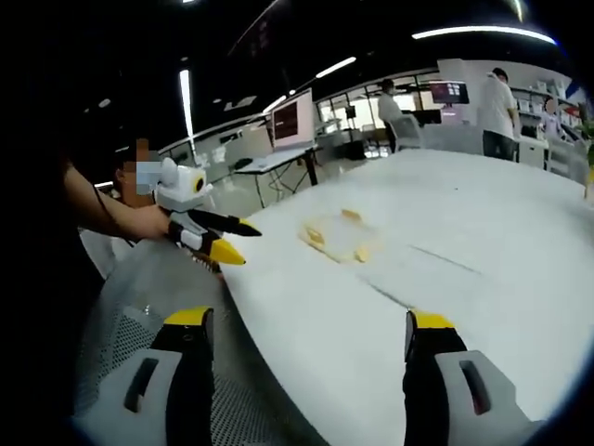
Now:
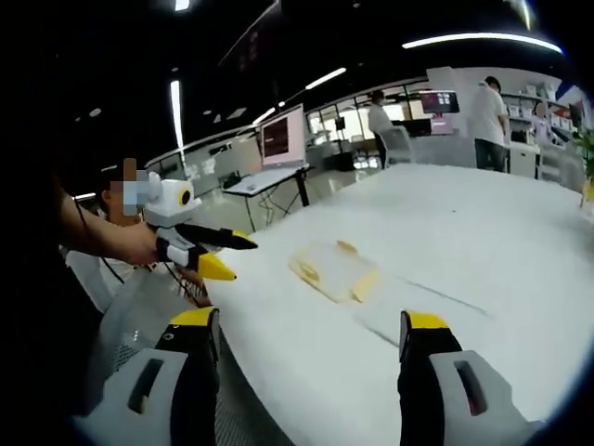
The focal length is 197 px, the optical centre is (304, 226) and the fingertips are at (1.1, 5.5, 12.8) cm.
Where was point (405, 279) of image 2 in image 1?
[408, 243]
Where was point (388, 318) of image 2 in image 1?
[389, 276]
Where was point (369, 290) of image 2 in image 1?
[372, 252]
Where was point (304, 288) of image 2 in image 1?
[310, 252]
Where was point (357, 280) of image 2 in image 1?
[361, 243]
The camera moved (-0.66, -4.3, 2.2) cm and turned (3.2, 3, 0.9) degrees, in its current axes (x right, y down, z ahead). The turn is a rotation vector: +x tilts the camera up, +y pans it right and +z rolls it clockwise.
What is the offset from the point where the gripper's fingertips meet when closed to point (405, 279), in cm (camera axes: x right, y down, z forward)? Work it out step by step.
In image 1: (408, 243)
Lens distortion: too large to triangulate
Estimated depth ≈ 29.0 cm
Right of the camera ≈ 16.8 cm
Down from the camera ≈ 8.8 cm
Offset = (right, down, depth) - fingertips = (16.8, 8.8, 29.0) - (1.1, 5.5, 12.8) = (15.7, 3.3, 16.2) cm
Would closing now pinch that exact spot? no
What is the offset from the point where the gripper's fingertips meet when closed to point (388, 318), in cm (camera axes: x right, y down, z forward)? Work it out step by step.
In image 1: (389, 276)
Lens distortion: too large to triangulate
Estimated depth ≈ 23.6 cm
Right of the camera ≈ 11.7 cm
Down from the camera ≈ 12.8 cm
Offset = (right, down, depth) - fingertips = (11.7, 12.8, 23.6) - (1.1, 5.5, 12.8) = (10.6, 7.3, 10.8) cm
Would closing now pinch that exact spot? no
